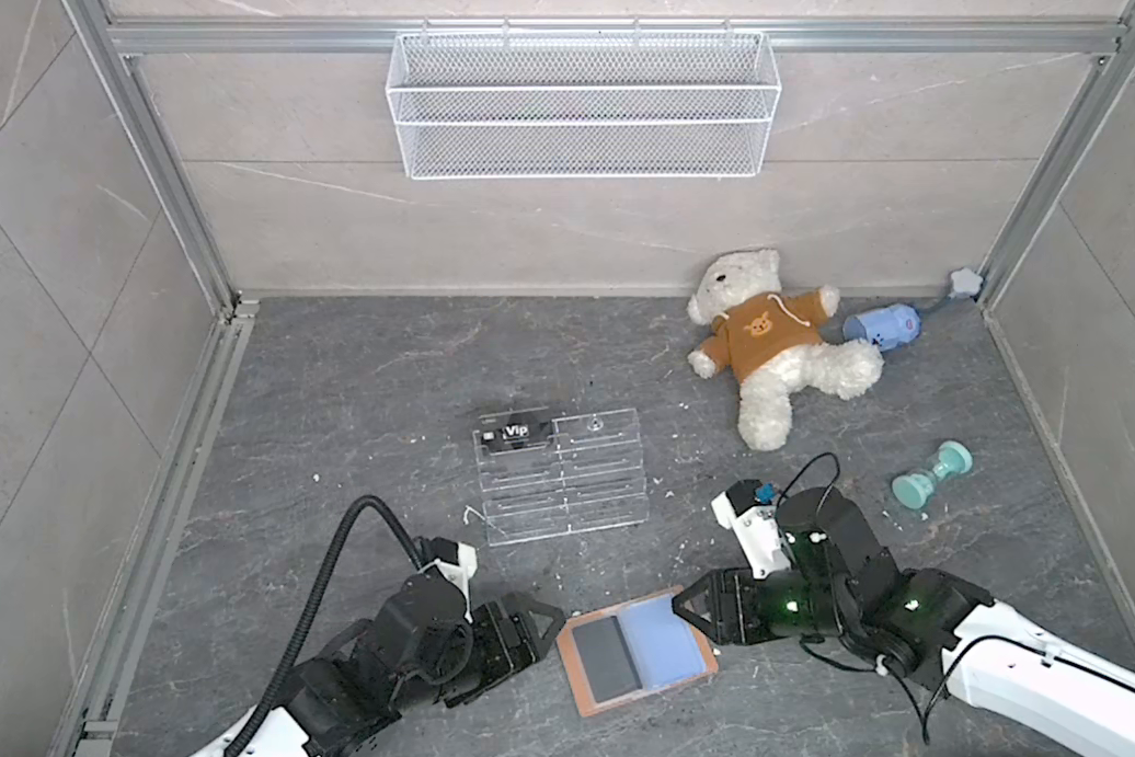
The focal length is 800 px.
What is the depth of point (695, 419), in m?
1.090
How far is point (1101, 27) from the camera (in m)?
0.942
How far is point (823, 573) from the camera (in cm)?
65.0
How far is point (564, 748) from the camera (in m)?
0.822
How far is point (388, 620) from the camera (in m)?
0.619
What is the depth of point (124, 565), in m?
1.007
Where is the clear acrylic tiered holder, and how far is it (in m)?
(561, 472), 0.969 m
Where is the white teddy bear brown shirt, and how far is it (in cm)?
(770, 341), 105.3 cm
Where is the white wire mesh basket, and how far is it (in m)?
(505, 93), 0.923 m
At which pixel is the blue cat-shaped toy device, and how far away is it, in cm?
(891, 329), 113.3 cm
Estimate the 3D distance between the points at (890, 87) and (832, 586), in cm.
67.1
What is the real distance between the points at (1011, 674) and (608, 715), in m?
0.431
